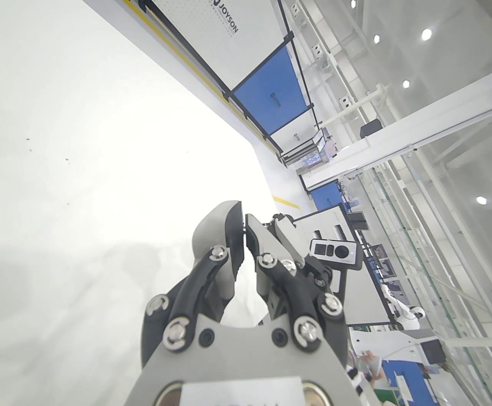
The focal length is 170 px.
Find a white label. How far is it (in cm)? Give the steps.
Location: (277, 391)
Endpoints: (182, 391), (302, 391)
Size in the image = 302 − 182 = 120 px
Physical size ≈ 3.3 cm
Distance from the camera = focal length × physical size / size in the image = 170 × 3.3 / 120 = 4.7 cm
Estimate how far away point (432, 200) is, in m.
3.39
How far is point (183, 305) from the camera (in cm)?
6.6
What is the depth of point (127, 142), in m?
0.24
